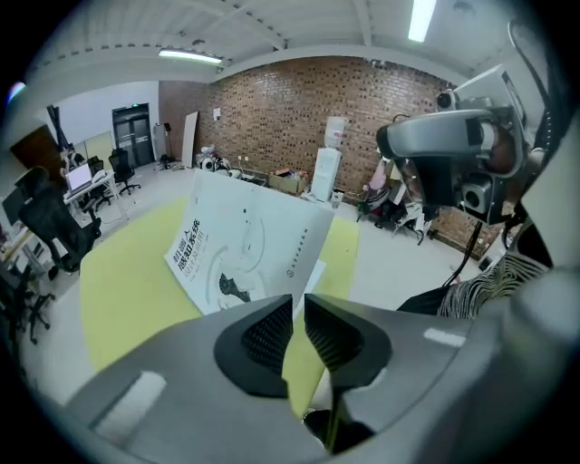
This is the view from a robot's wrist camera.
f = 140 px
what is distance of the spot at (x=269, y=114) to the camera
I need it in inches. 85.2 inches
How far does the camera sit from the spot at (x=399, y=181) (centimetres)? 145.4 centimetres
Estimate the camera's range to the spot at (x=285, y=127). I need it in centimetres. 219.2 centimetres
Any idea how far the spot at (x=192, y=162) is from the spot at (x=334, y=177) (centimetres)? 428.8 centimetres
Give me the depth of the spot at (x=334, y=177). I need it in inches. 85.2 inches
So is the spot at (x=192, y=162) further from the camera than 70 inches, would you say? Yes
